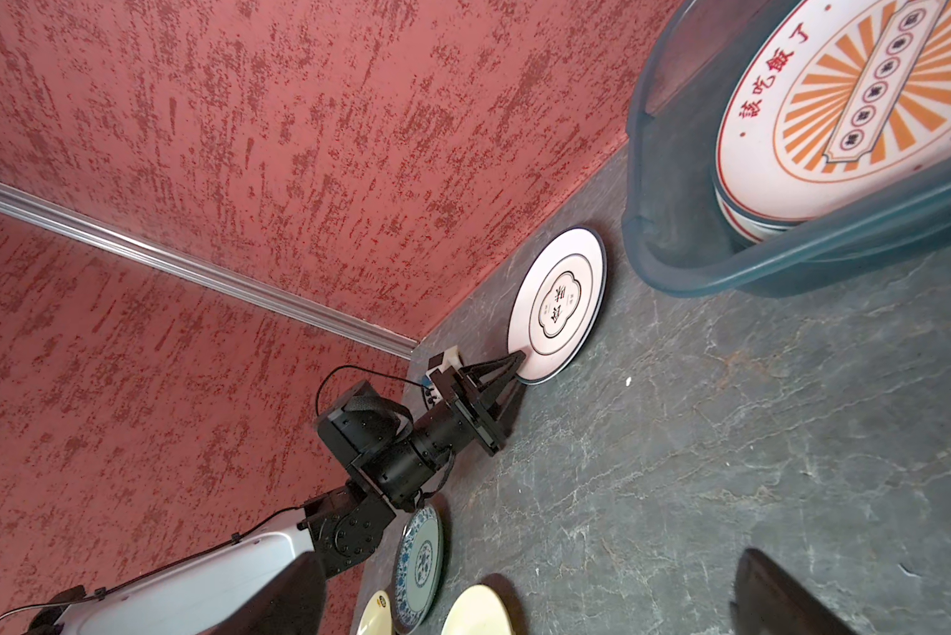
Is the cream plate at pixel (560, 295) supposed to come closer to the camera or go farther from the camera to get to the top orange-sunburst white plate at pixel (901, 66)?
closer

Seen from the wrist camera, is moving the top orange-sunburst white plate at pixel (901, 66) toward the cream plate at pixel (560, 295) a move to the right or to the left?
left

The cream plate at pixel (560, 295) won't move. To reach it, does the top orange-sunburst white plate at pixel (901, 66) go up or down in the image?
down

